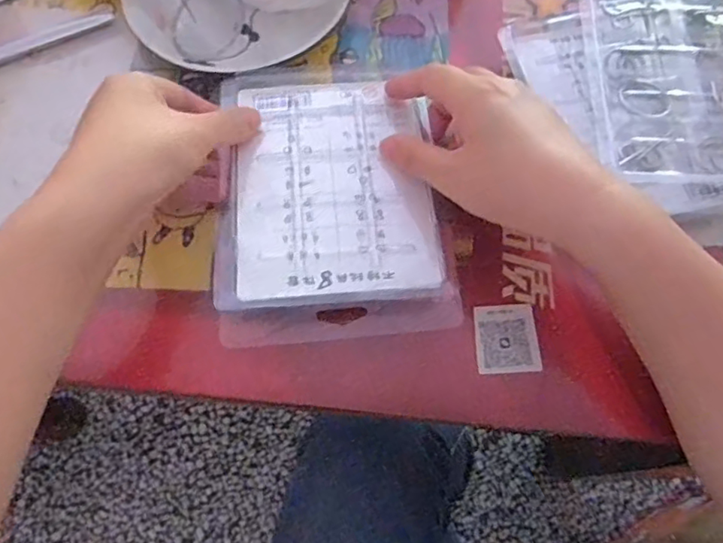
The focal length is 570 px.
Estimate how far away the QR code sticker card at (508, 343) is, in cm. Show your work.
Edges: (508, 304), (508, 374)
Physical size ≈ 4.0 cm
Size in the image = 374 − 304 = 70 px
Distance from the camera = focal length × physical size ÷ size in the image = 570 × 4.0 ÷ 70 = 32.6 cm
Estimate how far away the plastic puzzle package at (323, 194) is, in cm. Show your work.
Edges: (334, 83), (334, 340)
Physical size ≈ 15.3 cm
Size in the image = 340 − 83 = 257 px
Distance from the camera = focal length × physical size ÷ size in the image = 570 × 15.3 ÷ 257 = 33.9 cm
